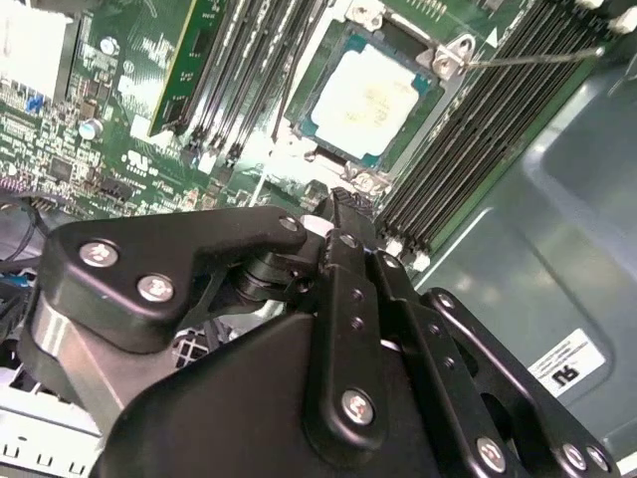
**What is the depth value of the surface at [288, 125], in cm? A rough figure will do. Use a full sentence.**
Relative to the camera, the surface at [288, 125] sits at a depth of 20 centimeters.

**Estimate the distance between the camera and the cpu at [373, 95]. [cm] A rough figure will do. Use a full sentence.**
The depth of the cpu at [373, 95] is 19 centimeters.

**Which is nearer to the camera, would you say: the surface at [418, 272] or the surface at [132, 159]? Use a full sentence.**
Of the surface at [418, 272] and the surface at [132, 159], the lower depth value goes to the surface at [132, 159].

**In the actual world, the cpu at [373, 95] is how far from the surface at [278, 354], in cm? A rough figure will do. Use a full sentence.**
The estimated distance from the surface at [278, 354] to the cpu at [373, 95] is 15 centimeters.

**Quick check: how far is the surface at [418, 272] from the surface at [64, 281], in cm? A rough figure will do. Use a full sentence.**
The distance of the surface at [418, 272] from the surface at [64, 281] is about 23 centimeters.

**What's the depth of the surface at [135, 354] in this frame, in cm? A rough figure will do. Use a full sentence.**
The depth of the surface at [135, 354] is 7 centimeters.

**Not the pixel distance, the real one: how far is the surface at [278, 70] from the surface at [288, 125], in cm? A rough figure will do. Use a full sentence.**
The surface at [288, 125] lies at a distance from the surface at [278, 70] of about 3 centimeters.

